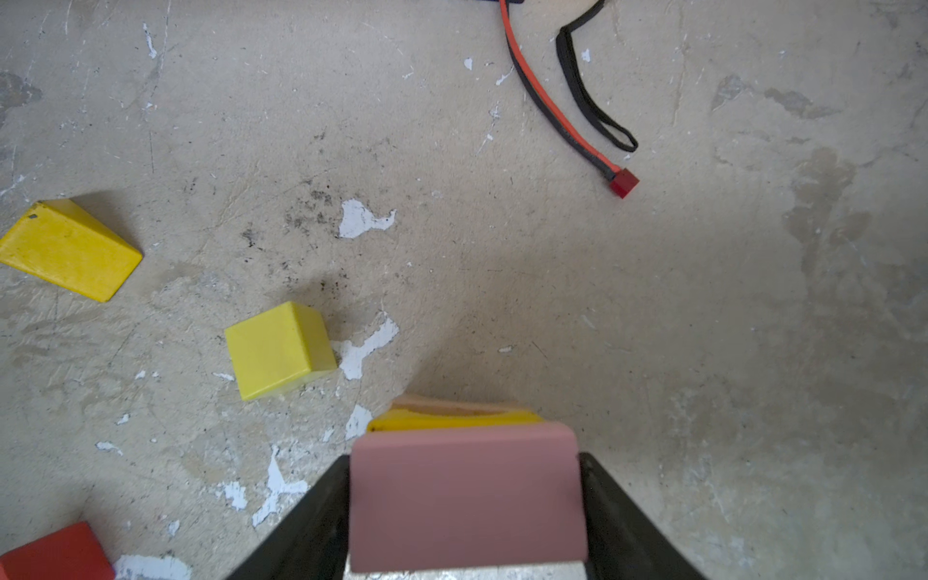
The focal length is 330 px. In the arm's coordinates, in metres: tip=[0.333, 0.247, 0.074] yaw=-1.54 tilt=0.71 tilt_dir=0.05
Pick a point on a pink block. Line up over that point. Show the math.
Pink block: at (462, 498)
Spot straight below the gripper: (459, 473)
Error right in the image ≈ 0.001 m
Error up in the image ≈ -0.003 m
Image right, in the arm's axes = (cos(yaw), sin(yaw)) = (cos(-1.54), sin(-1.54)) = (0.031, -1.000)
Image up, in the arm's axes = (-sin(yaw), cos(yaw)) = (1.000, 0.031)
Move = error right · image right + error up · image up = 0.001 · (0.031, -1.000) + (-0.003) · (1.000, 0.031) = (-0.003, -0.001) m
Goal = tip + move = (0.333, 0.247) + (-0.003, -0.001) = (0.330, 0.246) m
Length of the move = √((-0.003)² + (-0.001)²) = 0.003 m
Already lined up (within 0.02 m)? 0.003 < 0.02, so yes
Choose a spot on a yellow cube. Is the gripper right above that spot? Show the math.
Yellow cube: at (282, 353)
Spot straight below the gripper: (459, 473)
Error right in the image ≈ -0.074 m
Error up in the image ≈ 0.034 m
Image right, in the arm's axes = (cos(yaw), sin(yaw)) = (cos(-1.54), sin(-1.54)) = (0.031, -1.000)
Image up, in the arm's axes = (-sin(yaw), cos(yaw)) = (1.000, 0.031)
Move = error right · image right + error up · image up = -0.074 · (0.031, -1.000) + 0.034 · (1.000, 0.031) = (0.032, 0.075) m
Goal = tip + move = (0.333, 0.247) + (0.032, 0.075) = (0.365, 0.322) m
Length of the move = √(0.032² + 0.075²) = 0.082 m
Lined up (within 0.02 m)? 0.082 ≥ 0.02, so no
